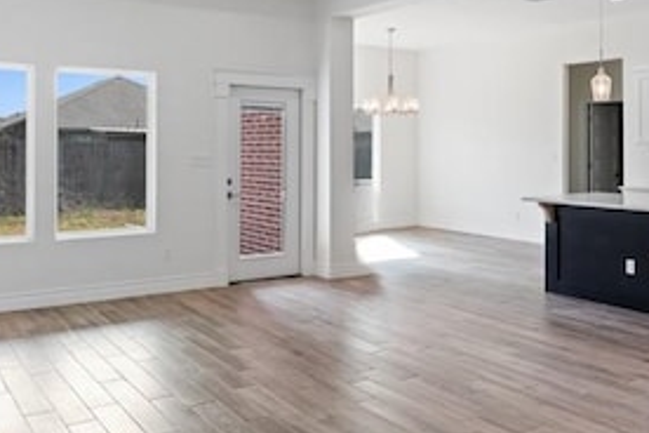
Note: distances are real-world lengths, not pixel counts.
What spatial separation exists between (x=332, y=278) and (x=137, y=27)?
3176 mm

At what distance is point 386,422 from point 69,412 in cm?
167

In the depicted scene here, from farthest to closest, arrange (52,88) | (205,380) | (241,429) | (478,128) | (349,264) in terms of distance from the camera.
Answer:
(478,128) → (349,264) → (52,88) → (205,380) → (241,429)

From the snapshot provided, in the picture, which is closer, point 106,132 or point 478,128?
point 106,132

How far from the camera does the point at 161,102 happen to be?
21.7ft

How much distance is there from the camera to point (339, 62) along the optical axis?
741 cm

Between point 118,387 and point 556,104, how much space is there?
7.40 metres

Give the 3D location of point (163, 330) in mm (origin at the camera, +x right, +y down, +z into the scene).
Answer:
(-1210, 831, 5481)

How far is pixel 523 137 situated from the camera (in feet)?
33.3

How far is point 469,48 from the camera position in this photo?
10.9 metres

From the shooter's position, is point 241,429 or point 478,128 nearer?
point 241,429

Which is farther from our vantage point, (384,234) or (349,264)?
(384,234)

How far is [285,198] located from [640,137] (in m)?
4.25

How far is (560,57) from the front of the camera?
31.2ft

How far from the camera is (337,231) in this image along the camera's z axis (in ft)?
24.7

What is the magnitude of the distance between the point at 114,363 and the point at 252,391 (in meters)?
1.07

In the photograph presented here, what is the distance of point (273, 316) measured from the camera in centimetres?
592

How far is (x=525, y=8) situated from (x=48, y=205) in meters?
5.69

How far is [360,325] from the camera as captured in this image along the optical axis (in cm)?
562

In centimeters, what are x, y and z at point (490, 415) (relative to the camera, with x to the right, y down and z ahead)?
(87, 101, 384)

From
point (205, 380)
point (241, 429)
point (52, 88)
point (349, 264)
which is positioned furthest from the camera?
point (349, 264)

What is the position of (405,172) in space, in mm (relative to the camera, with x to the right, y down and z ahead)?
(1365, -768, 11851)

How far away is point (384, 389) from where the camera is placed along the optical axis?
13.9ft
